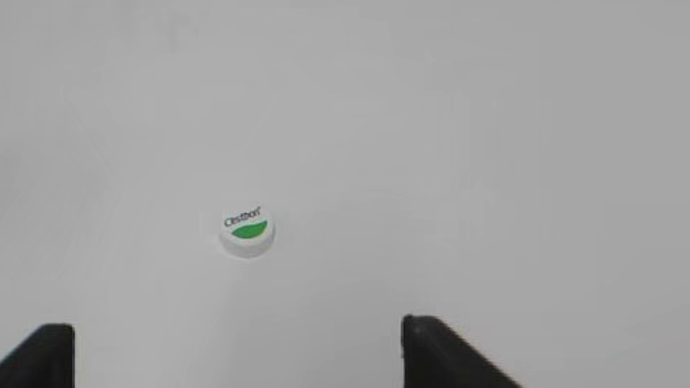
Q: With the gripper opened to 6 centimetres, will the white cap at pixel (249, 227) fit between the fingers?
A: Yes
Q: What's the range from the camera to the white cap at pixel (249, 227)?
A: Seen from the camera, the white cap at pixel (249, 227) lies at a depth of 37.8 centimetres.
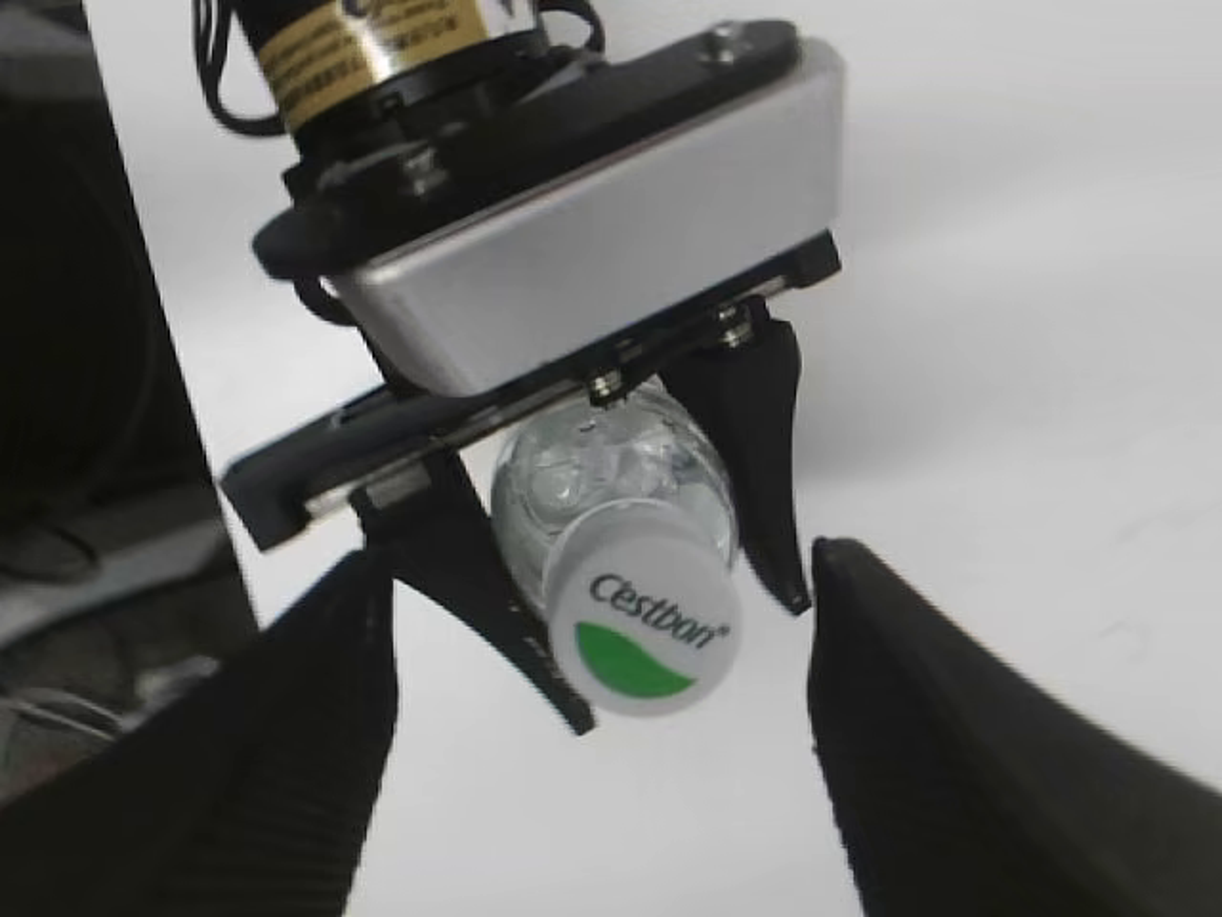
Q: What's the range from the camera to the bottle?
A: Seen from the camera, the bottle lies at a depth of 14.9 centimetres.
